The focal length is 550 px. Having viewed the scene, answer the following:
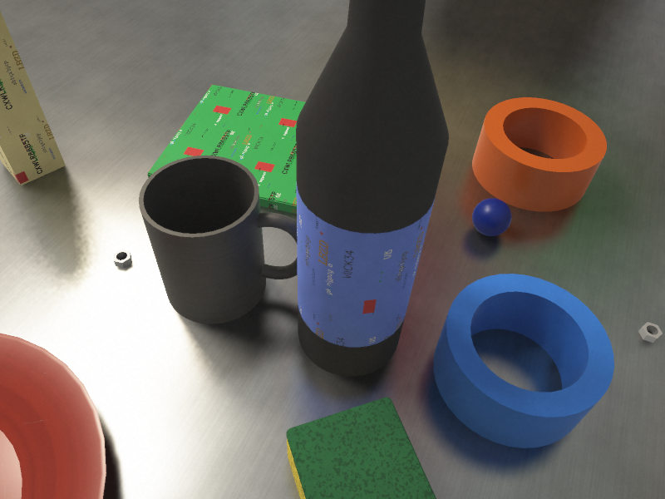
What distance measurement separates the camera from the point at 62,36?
67.4 centimetres

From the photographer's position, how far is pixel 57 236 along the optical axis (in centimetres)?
46.4

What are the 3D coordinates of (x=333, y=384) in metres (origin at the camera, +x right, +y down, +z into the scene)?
(0.001, 0.094, 0.386)

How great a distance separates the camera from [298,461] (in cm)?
31.2

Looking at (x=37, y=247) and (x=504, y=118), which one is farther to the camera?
(x=504, y=118)

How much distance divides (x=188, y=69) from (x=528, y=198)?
1.327 feet

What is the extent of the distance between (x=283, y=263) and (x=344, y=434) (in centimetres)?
17.1

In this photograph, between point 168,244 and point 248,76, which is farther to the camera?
point 248,76

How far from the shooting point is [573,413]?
32.7 centimetres

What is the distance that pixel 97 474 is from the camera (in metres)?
0.322

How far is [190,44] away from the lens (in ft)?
2.209

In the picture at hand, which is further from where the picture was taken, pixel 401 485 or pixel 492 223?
pixel 492 223

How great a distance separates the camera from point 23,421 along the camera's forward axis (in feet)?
1.153

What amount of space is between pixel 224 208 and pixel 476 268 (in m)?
0.212

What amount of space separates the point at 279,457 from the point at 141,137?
1.162 feet

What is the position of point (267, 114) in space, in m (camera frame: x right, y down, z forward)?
(-0.067, -0.140, 0.570)

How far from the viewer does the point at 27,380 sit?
363 millimetres
